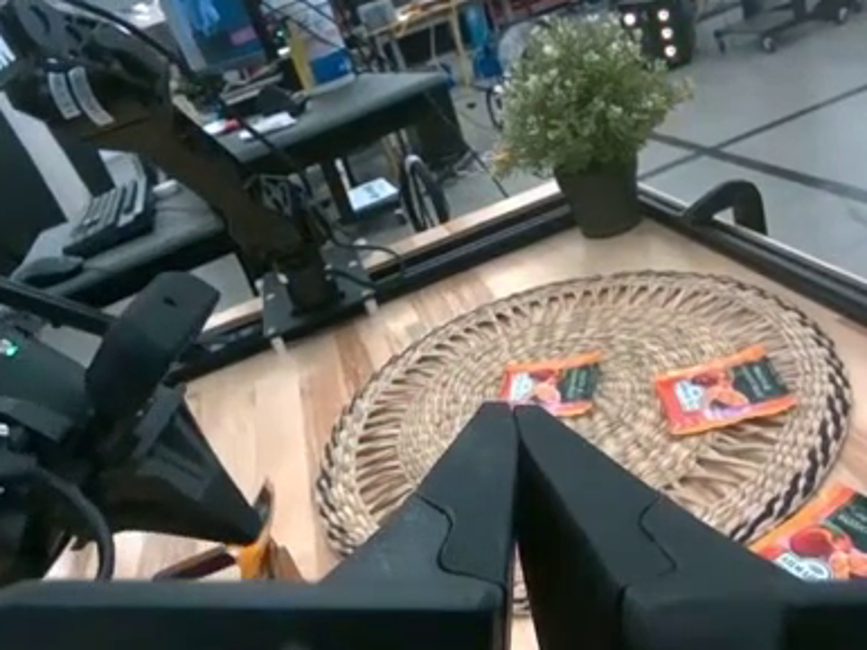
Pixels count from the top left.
Question: Would you mind estimating how wide the plant at [591, 95] is?
Answer: 146 mm

Question: So how far away from us is the plant at [591, 95] in this picture?
Answer: 672 mm

